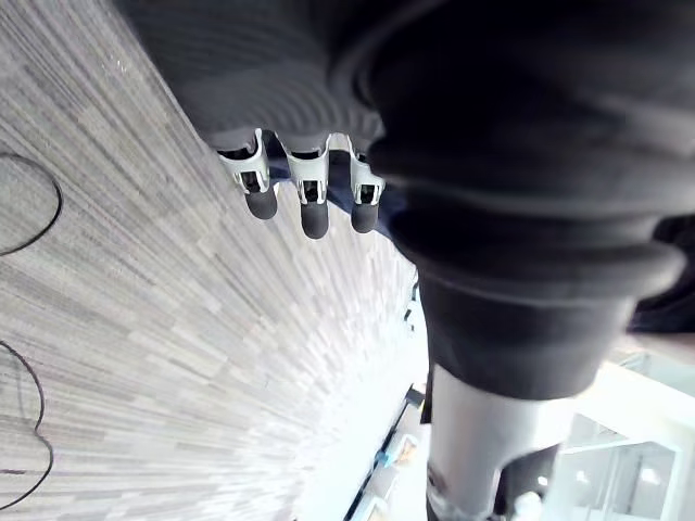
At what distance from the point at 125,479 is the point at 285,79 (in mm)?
1265

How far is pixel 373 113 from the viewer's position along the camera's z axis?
7.0cm

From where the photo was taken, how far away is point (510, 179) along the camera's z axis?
0.053 metres

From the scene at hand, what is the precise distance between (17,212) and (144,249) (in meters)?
0.226

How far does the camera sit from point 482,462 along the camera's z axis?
0.112 m

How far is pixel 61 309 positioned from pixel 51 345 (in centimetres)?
7.9

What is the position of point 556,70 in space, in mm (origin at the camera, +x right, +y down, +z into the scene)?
(27, -28, 45)

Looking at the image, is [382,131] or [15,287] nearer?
[382,131]

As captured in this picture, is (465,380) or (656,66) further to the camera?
(465,380)

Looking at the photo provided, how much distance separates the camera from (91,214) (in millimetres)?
618

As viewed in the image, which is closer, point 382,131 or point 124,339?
point 382,131

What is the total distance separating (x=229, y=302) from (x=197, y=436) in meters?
0.521

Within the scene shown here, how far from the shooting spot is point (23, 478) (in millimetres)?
692

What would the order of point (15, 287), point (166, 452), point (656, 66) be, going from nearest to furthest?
1. point (656, 66)
2. point (15, 287)
3. point (166, 452)

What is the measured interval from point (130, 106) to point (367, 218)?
2.193ft

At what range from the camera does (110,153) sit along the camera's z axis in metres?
0.606

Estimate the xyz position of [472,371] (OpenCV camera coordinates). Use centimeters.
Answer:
(2.4, 2.1, 7.1)

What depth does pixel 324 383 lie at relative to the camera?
6.558ft

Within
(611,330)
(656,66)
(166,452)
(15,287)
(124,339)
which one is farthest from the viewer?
(166,452)

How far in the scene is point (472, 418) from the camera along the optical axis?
0.305ft

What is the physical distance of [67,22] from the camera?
0.493 m

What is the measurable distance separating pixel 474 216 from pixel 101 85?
758mm

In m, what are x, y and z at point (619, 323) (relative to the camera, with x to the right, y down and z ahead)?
(0.054, 0.010, 0.068)
